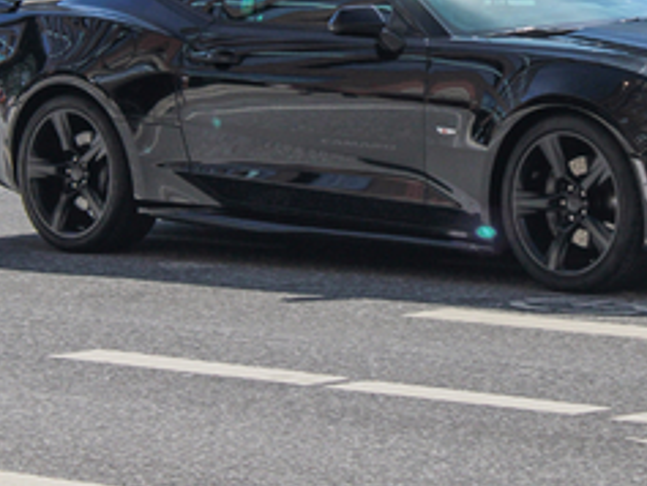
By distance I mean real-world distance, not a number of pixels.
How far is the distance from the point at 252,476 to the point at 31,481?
0.55 m

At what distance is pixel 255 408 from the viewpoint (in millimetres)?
7194

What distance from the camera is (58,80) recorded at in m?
10.5

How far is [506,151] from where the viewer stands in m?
9.11

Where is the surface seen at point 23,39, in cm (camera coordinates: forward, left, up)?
(1071, 128, 87)

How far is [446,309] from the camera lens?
29.0 ft

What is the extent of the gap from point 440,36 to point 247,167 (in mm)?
1012

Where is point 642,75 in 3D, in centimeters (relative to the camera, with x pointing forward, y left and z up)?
(873, -112, 59)

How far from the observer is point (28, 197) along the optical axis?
1069cm

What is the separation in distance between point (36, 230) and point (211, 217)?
3.62 ft

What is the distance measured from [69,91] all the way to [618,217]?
2795 mm

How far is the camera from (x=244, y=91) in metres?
9.92

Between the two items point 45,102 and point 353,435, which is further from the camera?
point 45,102

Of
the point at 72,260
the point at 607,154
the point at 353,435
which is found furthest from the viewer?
the point at 72,260

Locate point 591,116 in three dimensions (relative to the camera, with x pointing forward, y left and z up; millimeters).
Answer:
(8787, -945, 448)

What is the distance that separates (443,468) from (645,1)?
4236 mm

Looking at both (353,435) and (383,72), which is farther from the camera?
(383,72)

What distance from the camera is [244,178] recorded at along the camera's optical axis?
9935 millimetres

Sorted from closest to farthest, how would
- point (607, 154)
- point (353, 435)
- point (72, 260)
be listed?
1. point (353, 435)
2. point (607, 154)
3. point (72, 260)

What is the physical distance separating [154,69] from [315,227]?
3.34ft

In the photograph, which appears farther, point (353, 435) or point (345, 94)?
point (345, 94)

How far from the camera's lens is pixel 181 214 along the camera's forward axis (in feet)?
33.6

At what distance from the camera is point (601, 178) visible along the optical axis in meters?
8.82
